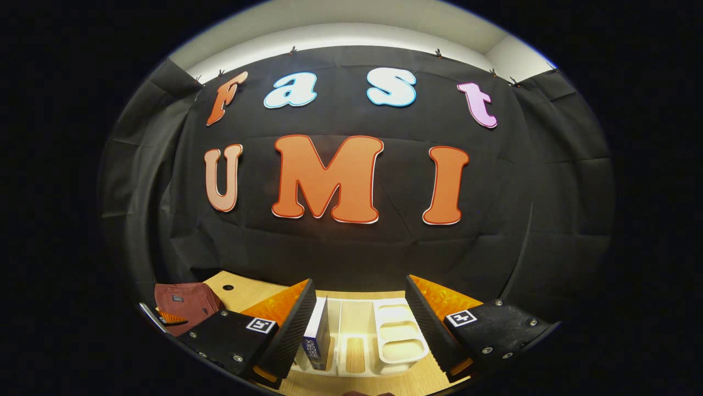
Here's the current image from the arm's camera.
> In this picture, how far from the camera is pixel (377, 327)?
28.6 cm
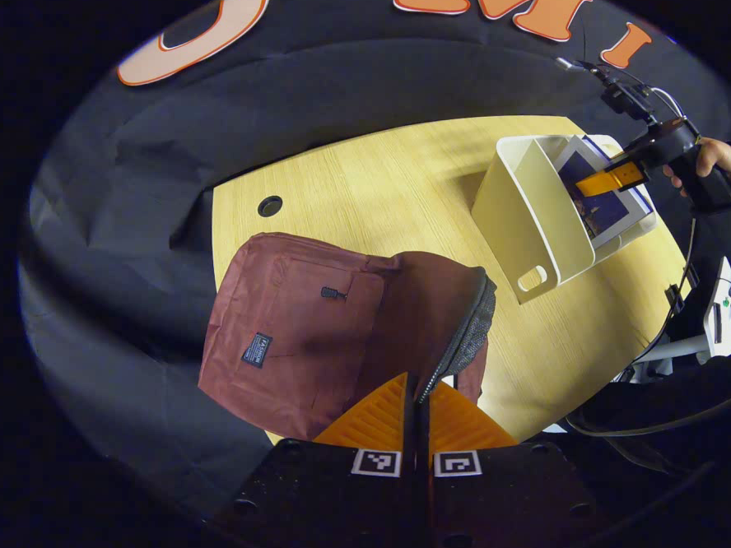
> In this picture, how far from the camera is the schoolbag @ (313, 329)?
35.5 cm
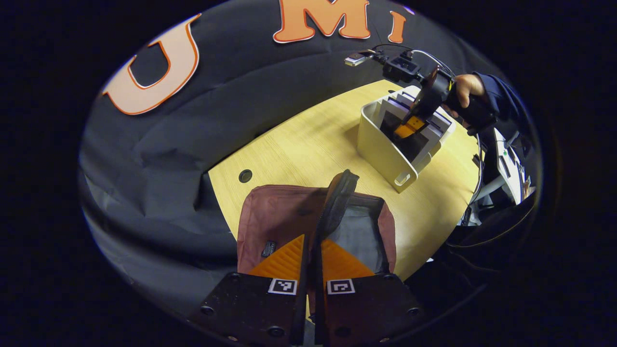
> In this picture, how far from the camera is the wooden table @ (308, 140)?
57.6 cm
